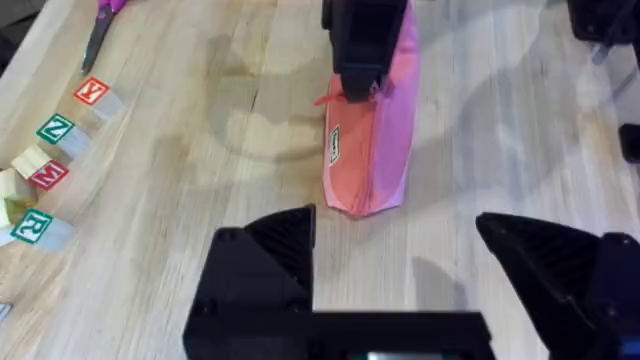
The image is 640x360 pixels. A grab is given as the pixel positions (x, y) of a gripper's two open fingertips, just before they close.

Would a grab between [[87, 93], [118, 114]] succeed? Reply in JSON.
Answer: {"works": true}

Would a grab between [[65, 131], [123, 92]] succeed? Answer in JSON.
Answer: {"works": false, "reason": "blocked"}

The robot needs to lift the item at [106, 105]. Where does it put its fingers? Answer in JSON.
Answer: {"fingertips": [[78, 119], [130, 93]]}

